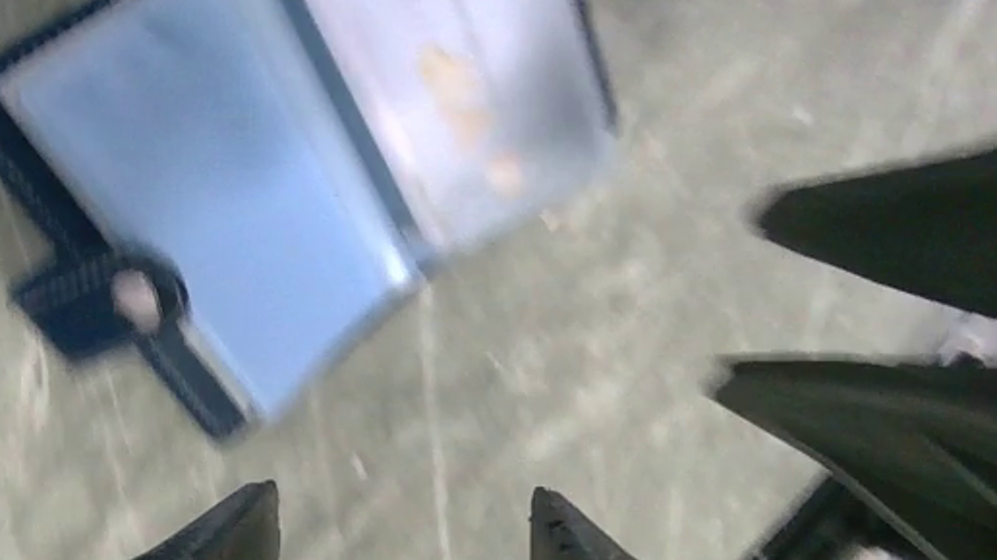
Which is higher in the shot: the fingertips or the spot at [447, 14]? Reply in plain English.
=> The spot at [447, 14] is higher in the shot.
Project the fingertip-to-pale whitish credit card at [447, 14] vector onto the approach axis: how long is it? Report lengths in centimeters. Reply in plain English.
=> I'd say 12.0 cm.
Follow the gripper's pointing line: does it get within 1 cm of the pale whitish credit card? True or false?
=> False
